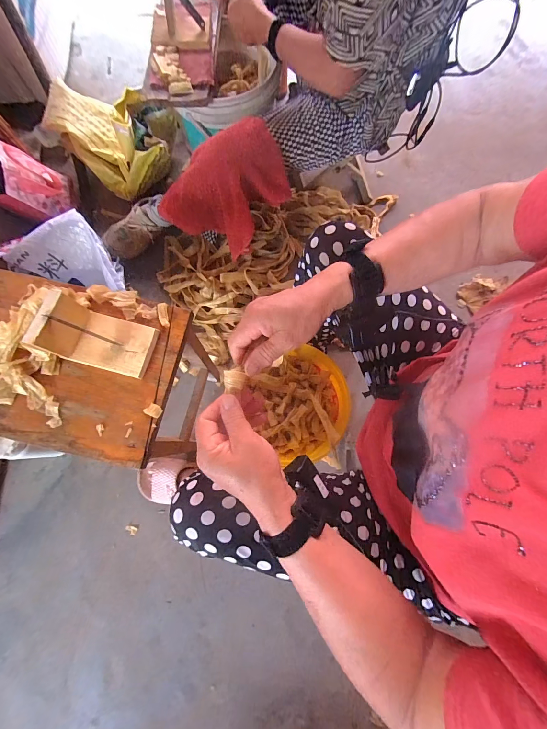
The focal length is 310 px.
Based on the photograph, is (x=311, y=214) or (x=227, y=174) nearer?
(x=227, y=174)

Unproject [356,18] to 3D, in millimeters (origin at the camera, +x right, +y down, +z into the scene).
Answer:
(148, -614, 548)

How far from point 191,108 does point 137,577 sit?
1.166 metres

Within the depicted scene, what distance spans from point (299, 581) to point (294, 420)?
1.298 feet

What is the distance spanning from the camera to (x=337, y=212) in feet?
3.266

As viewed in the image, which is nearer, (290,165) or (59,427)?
(59,427)

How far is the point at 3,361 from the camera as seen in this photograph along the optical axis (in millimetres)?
430

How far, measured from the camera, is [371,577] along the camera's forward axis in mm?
295

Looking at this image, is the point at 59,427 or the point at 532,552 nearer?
the point at 532,552

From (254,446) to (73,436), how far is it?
290mm

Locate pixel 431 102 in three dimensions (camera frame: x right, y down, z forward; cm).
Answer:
(38.2, -63.3, 74.6)

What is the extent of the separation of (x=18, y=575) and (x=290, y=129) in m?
1.266

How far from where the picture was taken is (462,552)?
0.207 meters

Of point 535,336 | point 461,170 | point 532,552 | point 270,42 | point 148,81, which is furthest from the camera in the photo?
point 461,170

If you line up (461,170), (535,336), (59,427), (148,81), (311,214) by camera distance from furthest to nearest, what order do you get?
(461,170) > (311,214) > (148,81) > (59,427) > (535,336)

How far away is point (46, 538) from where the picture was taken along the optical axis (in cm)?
79.1

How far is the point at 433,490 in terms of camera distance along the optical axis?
0.233 metres

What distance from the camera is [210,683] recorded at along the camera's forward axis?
2.345 feet

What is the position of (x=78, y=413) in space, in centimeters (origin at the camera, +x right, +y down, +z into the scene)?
(-27.3, 6.8, 43.1)

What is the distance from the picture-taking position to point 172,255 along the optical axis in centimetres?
96.9

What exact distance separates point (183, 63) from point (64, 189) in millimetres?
469

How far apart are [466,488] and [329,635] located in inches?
7.34

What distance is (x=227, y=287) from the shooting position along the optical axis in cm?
90.3
